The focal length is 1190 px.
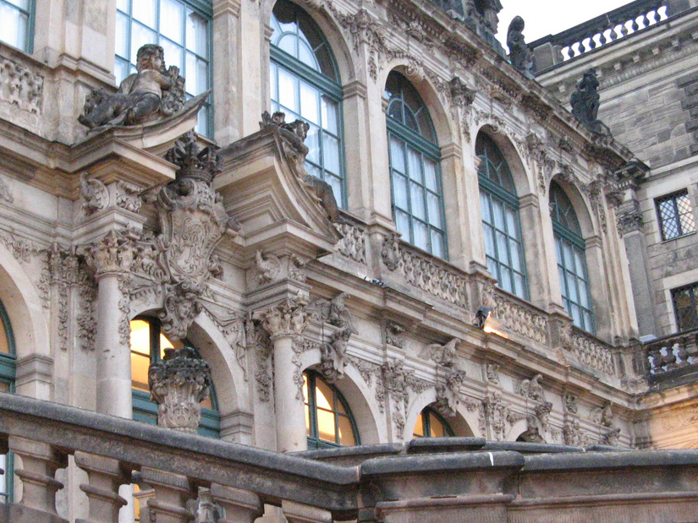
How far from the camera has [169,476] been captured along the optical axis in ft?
16.4

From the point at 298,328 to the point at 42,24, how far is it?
459 cm

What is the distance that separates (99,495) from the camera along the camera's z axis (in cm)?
496

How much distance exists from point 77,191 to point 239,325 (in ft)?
9.10

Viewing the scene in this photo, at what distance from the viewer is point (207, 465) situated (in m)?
5.04

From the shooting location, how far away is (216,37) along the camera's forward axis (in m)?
15.9

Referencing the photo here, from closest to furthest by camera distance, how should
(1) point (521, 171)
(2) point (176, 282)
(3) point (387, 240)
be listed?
(2) point (176, 282) < (3) point (387, 240) < (1) point (521, 171)

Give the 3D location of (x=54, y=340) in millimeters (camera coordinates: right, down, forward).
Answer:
(-2978, 795, 11909)

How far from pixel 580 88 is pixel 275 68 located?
427 inches

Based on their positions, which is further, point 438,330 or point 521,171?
point 521,171

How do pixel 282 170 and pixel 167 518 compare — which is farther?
pixel 282 170

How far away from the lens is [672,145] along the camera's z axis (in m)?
28.9

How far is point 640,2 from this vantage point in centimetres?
3060

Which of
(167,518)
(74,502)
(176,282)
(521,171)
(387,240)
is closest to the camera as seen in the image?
(167,518)

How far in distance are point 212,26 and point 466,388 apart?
6633mm

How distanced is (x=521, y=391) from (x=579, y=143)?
726cm

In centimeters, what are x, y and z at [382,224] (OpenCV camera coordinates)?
(49, -54, 1737)

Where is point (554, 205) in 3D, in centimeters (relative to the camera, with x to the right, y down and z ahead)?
(412, -112, 2402)

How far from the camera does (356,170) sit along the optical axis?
58.1ft

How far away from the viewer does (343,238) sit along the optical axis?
16518 millimetres

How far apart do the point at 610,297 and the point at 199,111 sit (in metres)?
12.5

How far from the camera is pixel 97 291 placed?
12.3 m

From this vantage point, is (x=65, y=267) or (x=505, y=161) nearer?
(x=65, y=267)
